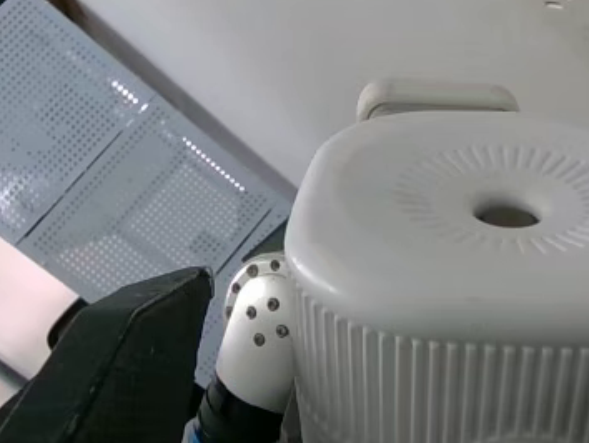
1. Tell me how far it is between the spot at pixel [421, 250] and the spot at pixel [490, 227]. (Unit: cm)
1.1 cm
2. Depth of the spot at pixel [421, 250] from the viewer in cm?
7.2 cm
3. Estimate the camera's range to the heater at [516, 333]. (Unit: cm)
6.4 cm
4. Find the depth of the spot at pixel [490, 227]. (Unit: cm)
7.7 cm
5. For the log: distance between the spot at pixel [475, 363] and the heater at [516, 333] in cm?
0.5 cm
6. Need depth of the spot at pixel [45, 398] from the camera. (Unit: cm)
6.7 cm
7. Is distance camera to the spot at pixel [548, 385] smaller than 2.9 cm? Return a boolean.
False
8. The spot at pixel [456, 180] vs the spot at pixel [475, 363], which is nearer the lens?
The spot at pixel [475, 363]
